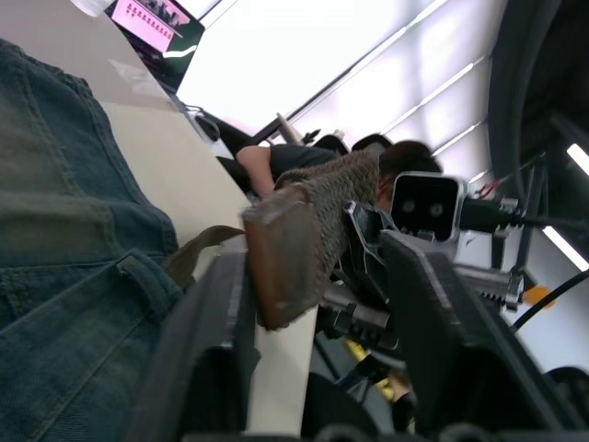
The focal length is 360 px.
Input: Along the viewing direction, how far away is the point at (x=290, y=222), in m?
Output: 0.094 meters.
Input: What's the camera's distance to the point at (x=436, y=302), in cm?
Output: Looks like 6.7 centimeters.
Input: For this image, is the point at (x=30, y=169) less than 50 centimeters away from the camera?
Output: yes
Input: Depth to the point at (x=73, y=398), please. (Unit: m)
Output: It's roughly 0.161 meters from the lens.
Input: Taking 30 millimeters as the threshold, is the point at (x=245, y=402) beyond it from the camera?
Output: yes
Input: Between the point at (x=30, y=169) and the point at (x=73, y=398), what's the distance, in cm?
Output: Looks like 16.6 centimeters.
